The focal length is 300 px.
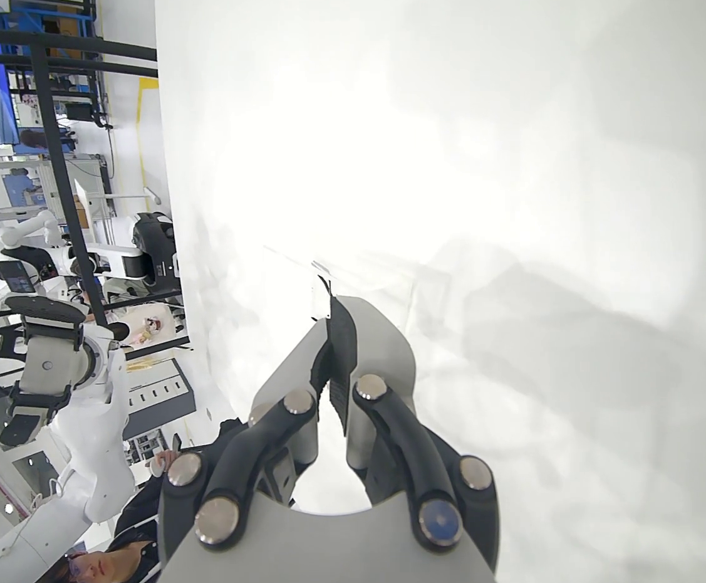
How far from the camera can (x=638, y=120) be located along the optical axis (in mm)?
92

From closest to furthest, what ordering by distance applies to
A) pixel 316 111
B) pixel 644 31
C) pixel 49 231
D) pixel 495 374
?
pixel 644 31, pixel 495 374, pixel 316 111, pixel 49 231

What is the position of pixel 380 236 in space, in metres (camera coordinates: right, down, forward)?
(0.016, -0.031, 0.181)

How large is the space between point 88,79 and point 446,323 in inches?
155.32

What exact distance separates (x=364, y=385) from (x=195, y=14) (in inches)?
15.70

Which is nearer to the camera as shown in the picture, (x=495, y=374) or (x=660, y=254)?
(x=660, y=254)

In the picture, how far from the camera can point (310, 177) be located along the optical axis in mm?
215

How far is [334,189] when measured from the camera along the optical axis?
20.0cm

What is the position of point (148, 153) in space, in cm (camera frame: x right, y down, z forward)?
(-151.6, -101.3, 215.6)

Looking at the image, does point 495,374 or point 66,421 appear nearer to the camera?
point 495,374

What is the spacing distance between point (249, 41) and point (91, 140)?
4.164 meters

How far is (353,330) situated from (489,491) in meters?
0.056

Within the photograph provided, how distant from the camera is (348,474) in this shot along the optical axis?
267 millimetres

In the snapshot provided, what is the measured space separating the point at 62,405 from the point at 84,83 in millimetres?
3839

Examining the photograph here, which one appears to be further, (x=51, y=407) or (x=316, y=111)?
(x=51, y=407)

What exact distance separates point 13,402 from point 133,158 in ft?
9.933

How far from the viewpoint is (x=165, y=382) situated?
273.3cm

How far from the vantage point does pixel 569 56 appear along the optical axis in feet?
0.329

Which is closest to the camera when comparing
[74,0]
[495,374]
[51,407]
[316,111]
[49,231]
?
[495,374]

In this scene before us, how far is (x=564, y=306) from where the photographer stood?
0.120m

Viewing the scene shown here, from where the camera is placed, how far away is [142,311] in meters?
1.705

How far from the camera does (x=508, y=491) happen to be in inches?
6.10

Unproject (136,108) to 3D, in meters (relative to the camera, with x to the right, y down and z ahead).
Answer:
(-1.622, -1.371, 2.146)
